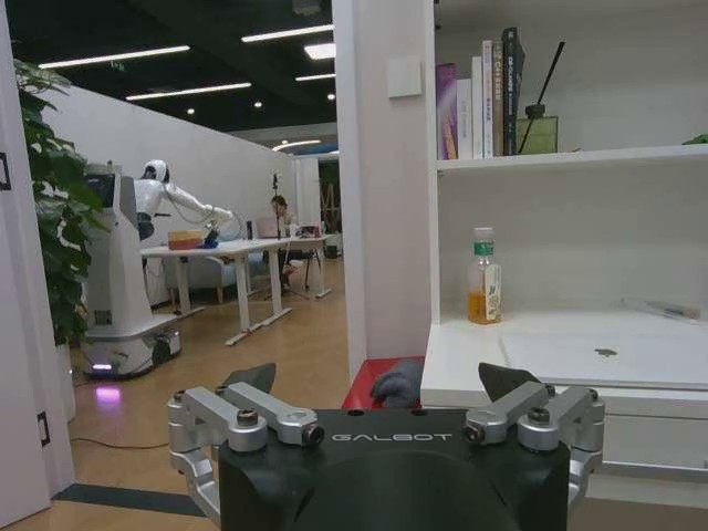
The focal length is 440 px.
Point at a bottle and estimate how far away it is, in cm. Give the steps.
Location: (482, 271)
Edges: (484, 228), (484, 323)
Size in the image = 323 - 228 = 95 px
Real size ~ 19.9 cm
Distance from the camera = focal length * real size / size in the image = 440 * 19.9 / 95 = 92.2 cm
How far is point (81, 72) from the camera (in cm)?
745.8
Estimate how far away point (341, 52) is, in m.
1.112
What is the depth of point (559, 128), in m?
1.038
